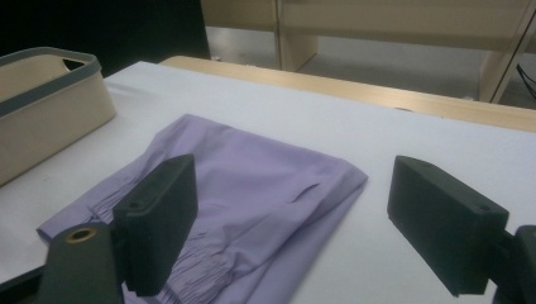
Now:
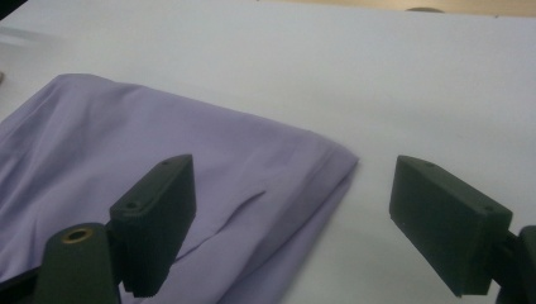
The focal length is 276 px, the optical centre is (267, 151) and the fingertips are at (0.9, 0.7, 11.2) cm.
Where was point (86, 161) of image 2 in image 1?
[204, 162]
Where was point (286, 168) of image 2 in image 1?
[328, 175]
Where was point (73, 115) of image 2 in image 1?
[197, 136]
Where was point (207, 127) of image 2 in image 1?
[278, 152]
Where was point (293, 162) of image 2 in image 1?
[333, 172]
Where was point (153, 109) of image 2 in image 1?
[241, 140]
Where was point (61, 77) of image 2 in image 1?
[186, 115]
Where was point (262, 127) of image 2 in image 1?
[313, 155]
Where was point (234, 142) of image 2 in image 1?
[295, 162]
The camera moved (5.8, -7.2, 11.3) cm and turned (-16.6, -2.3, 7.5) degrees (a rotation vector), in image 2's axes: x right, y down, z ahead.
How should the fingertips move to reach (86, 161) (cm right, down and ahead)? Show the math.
In image 1: (204, 162)
Lens distortion: small
With the camera's turn undone = (204, 162) rotated by (16.6, 2.3, -7.5) degrees = (211, 89)
Parallax in x = 211 − 86 = 125 px
Pixels from centre = 211 − 267 = -56 px
Depth = (focal length × move right − pixels from centre × move ahead) ÷ parallax = (276 × 5.8 − (-56) × 11.3) ÷ 125 = (1600.8 − (-632.8)) ÷ 125 = 2233.6 ÷ 125 = 17.9 cm
Right of the camera = (x − centre x) × depth ÷ focal length = (86 − 267) × 17.9 ÷ 276 = -11.7 cm
Down from the camera = (y − centre y) × depth ÷ focal length = (161 − 151) × 17.9 ÷ 276 = 0.6 cm
From the fingertips = (right, down, depth) − fingertips = (-11.7, 0.6, 17.9) − (0.9, 0.7, 11.2) = (-12.6, -0.1, 6.7) cm
Between the fingers? no
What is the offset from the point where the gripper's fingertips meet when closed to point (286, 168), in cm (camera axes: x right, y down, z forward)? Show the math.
In image 1: (328, 175)
Lens distortion: small
With the camera's turn undone = (328, 175) rotated by (16.6, 2.3, -7.5) degrees = (339, 85)
Parallax in y = 85 − 168 = -83 px
Pixels from centre = 85 − 151 = -66 px
Depth = (focal length × move down − pixels from centre × move ahead) ÷ parallax = (276 × (-7.2) − (-66) × 11.3) ÷ (-83) = (-1987.2 − (-745.8)) ÷ (-83) = -1241.4 ÷ (-83) = 15.0 cm
Right of the camera = (x − centre x) × depth ÷ focal length = (286 − 267) × 15.0 ÷ 276 = 1.0 cm
Down from the camera = (y − centre y) × depth ÷ focal length = (168 − 151) × 15.0 ÷ 276 = 0.9 cm
From the fingertips = (right, down, depth) − fingertips = (1.0, 0.9, 15.0) − (0.9, 0.7, 11.2) = (0.1, 0.2, 3.8) cm
Between the fingers? no
